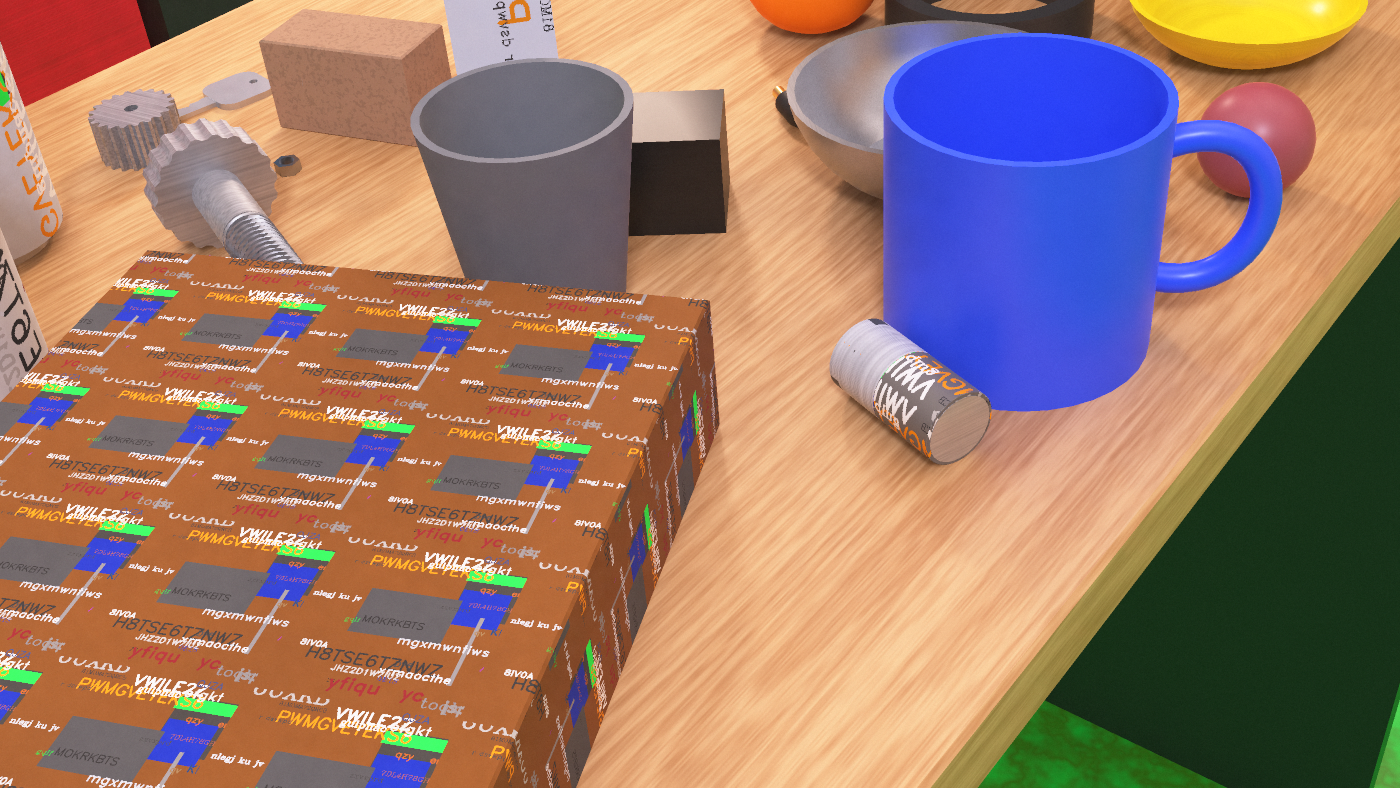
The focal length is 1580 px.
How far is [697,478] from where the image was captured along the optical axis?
1.614 ft

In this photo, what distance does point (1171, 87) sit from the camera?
0.49 metres

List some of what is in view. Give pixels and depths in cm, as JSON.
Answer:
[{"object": "mug", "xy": [1048, 235], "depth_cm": 46.9}, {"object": "box", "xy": [353, 73], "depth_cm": 67.0}]

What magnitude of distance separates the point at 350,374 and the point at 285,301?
5.0 centimetres

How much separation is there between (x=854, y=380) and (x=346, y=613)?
0.616 feet

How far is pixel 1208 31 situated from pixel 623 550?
0.43 metres

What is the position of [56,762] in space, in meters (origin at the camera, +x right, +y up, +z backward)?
(-0.145, -0.083, -0.355)

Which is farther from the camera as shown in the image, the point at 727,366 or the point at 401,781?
the point at 727,366

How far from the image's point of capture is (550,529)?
40.5cm

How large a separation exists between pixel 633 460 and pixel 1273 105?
0.976 feet

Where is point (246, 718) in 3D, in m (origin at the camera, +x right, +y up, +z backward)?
(-0.104, -0.074, -0.361)

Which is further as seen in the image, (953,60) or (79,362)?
(953,60)

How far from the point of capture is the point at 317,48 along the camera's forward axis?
67.0 cm

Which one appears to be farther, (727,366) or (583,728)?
(727,366)

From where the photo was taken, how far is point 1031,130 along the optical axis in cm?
54.3

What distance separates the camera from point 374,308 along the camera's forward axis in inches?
19.40

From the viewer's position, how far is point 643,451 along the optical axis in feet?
1.41

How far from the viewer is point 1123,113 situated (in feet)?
1.70
